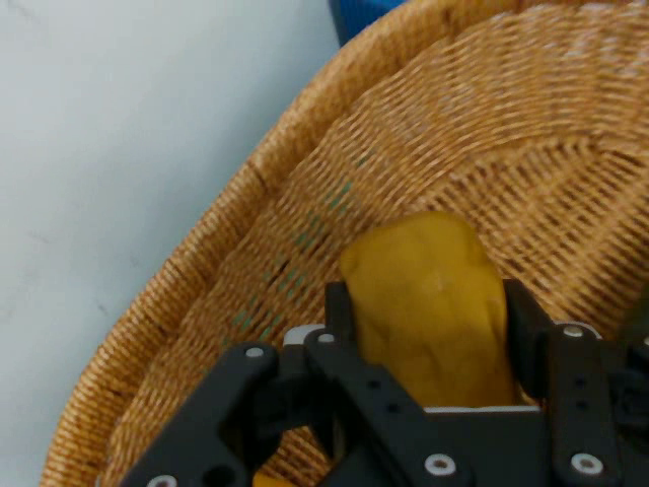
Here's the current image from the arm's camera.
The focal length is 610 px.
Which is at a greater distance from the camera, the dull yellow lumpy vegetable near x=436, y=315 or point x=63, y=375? point x=63, y=375
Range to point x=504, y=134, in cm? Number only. 28.3
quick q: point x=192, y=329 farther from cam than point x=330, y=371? yes
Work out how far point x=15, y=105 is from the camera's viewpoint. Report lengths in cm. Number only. 29.8
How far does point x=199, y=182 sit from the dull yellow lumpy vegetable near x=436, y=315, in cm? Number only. 29.4
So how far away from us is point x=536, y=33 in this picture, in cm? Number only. 25.6
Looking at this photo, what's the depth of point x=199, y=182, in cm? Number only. 42.7
